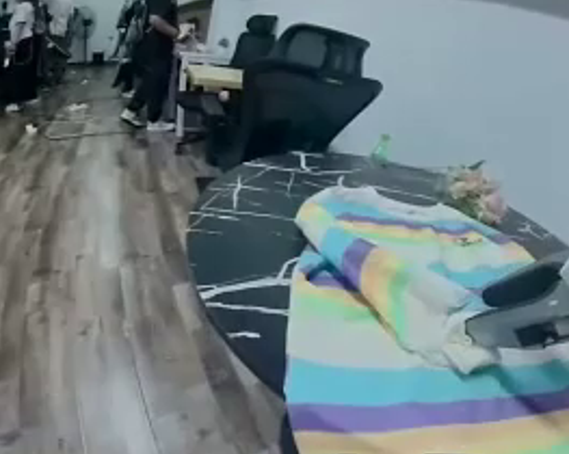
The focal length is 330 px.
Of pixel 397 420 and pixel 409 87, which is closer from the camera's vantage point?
pixel 397 420

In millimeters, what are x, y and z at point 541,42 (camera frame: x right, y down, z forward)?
(790, -677, 839)

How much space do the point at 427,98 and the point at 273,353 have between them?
1383mm

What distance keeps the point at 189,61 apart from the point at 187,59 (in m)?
0.031

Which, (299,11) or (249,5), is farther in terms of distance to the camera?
(249,5)

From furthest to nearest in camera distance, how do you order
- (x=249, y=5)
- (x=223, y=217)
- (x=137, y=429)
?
1. (x=249, y=5)
2. (x=137, y=429)
3. (x=223, y=217)

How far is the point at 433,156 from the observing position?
4.239 ft

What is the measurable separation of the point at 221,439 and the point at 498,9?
5.652 ft

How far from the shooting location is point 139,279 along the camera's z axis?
4.675 ft

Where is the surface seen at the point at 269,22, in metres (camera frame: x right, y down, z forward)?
(-0.194, -1.668, 2.636)

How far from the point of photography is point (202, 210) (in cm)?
47.0

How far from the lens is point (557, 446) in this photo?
0.175 meters

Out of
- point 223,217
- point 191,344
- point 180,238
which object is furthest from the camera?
point 180,238

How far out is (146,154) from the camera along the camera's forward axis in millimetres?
2741

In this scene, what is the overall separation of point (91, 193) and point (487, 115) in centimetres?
218.2

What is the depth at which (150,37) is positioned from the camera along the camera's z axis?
9.668 ft

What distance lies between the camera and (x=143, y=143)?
296.3cm

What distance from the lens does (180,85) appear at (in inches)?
119.98

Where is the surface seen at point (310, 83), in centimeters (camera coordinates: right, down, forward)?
(7.2, -49.7, 113.4)

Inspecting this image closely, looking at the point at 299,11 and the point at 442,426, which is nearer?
the point at 442,426

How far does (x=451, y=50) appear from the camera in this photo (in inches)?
46.60

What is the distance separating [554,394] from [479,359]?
100mm

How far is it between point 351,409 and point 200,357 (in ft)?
3.261
